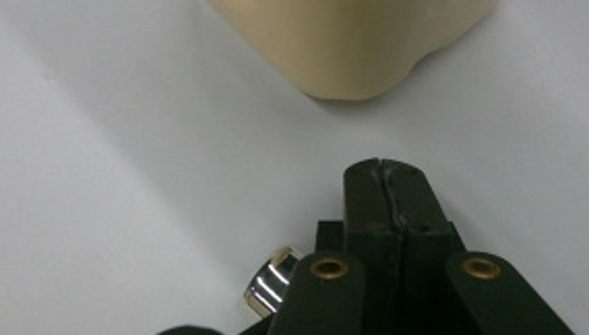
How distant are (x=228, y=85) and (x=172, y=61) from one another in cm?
1.9

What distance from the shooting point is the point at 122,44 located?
14.1 centimetres

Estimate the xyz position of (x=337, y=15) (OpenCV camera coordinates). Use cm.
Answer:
(0.9, -3.0, 8.8)

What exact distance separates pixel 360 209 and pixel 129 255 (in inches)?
2.55

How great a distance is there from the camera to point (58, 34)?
14.4cm

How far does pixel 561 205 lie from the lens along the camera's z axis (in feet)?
0.373

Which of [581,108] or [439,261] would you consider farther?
[581,108]

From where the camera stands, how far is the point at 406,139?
0.123m

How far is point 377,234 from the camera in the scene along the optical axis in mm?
72

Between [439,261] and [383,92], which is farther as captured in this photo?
[383,92]

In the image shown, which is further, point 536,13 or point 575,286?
point 536,13

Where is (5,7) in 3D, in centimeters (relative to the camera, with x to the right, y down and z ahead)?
(-8.9, -4.9, 14.9)

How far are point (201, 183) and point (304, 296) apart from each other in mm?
68

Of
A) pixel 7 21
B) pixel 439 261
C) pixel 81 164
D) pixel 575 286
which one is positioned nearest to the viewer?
pixel 439 261

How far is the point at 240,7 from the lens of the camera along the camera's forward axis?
11.5cm

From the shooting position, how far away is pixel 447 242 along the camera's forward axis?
0.225ft

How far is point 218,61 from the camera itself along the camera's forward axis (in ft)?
0.449

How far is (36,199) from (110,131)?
0.083 feet

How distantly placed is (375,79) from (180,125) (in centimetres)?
5.6

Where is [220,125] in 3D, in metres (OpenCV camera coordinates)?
(-0.020, -0.012, 0.129)

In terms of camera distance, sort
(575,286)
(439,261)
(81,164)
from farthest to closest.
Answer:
1. (81,164)
2. (575,286)
3. (439,261)

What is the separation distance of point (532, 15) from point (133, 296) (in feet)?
0.468

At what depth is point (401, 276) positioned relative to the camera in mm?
71
